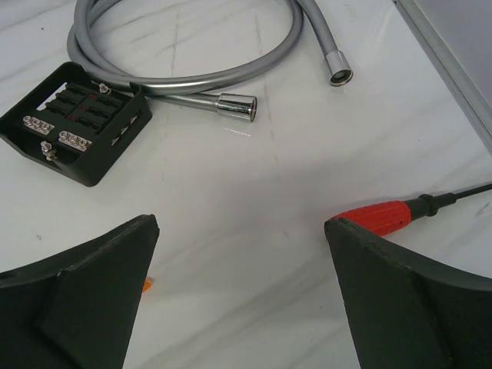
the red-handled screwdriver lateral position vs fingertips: 9.7 centimeters to the right
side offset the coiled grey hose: 5.3 centimeters to the left
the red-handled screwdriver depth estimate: 20.0 centimeters
